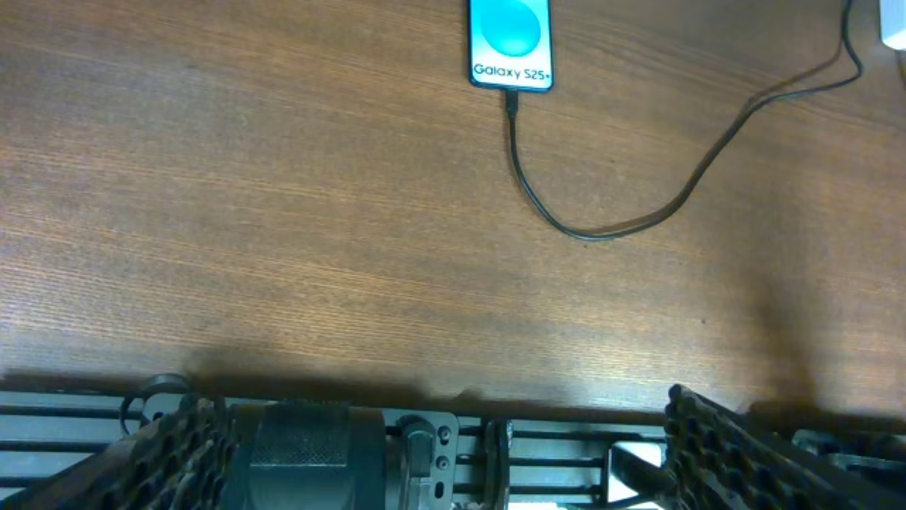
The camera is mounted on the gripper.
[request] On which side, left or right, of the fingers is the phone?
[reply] Right
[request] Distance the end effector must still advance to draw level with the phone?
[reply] 36.6 cm
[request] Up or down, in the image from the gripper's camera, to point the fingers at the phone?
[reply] Up
